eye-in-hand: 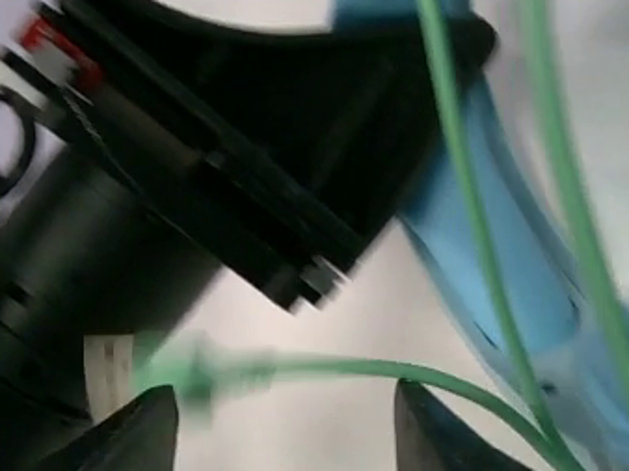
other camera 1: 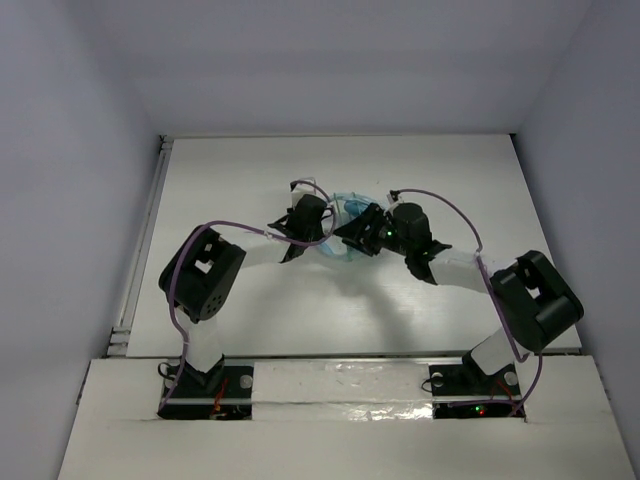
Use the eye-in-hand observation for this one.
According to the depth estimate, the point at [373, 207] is 20.0 centimetres from the camera.
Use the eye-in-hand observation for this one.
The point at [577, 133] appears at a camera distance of 22.1 centimetres.
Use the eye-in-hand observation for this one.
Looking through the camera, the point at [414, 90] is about 20.2 centimetres away.
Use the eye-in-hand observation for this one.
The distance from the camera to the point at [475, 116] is 20.7 centimetres.
